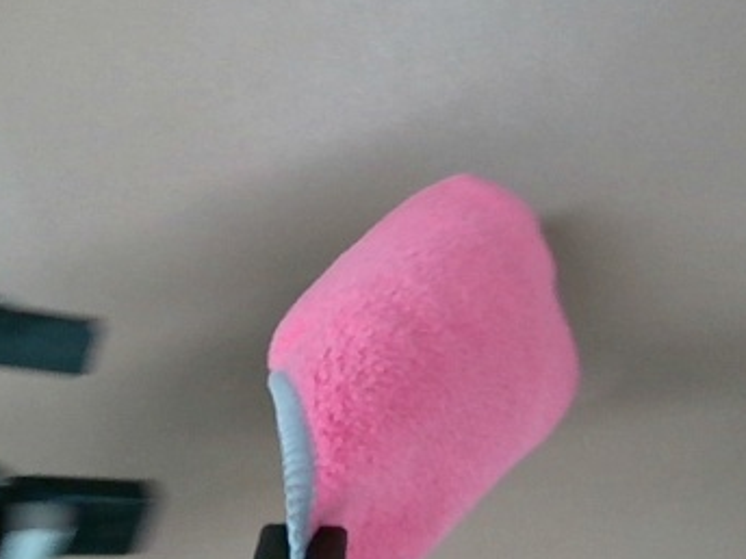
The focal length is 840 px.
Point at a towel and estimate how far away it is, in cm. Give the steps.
Position in the image: (434, 380)
Edges: (311, 288), (501, 478)
Span in the image = √((501 − 311)² + (478 − 288)²) = 269 px
Physical span ≈ 6.4 cm
Depth = focal length × physical span ÷ span in the image = 840 × 6.4 ÷ 269 = 20.0 cm
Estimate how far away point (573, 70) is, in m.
0.507
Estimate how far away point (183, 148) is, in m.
0.588
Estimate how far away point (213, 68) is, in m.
0.572
